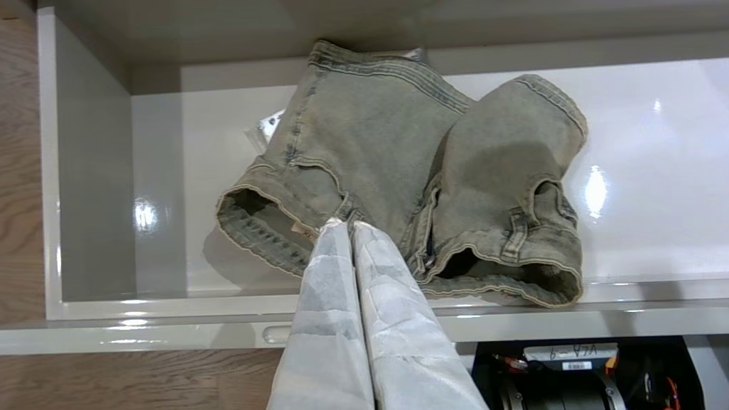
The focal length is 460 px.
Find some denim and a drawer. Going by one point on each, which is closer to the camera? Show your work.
Denim: at (393, 164), depth ≈ 45.4 cm
Drawer: at (87, 177), depth ≈ 41.1 cm
Depths: 41.1 < 45.4
Closer: drawer
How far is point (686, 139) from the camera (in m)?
0.492
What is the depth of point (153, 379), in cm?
86.3
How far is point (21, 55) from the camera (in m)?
0.907
